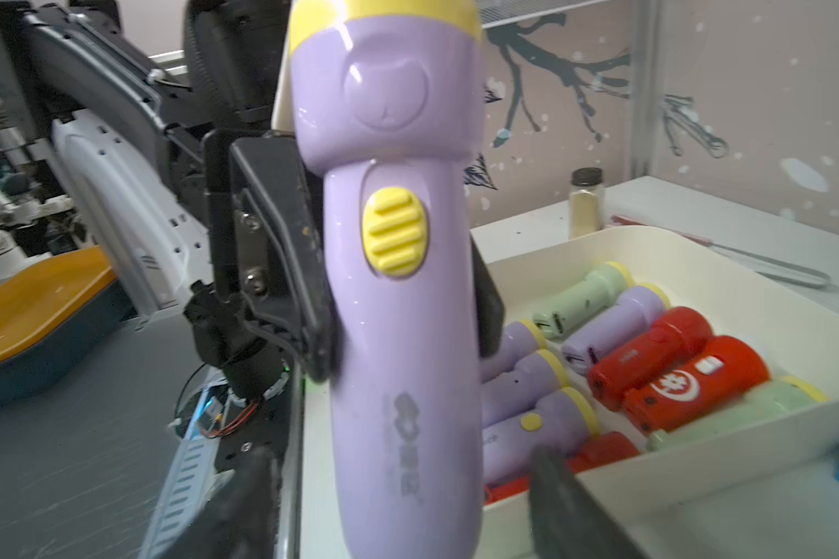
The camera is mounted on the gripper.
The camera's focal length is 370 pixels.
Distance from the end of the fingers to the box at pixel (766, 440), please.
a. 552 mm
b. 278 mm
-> b.
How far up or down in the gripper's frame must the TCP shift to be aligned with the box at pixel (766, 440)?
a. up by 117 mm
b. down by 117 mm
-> b.
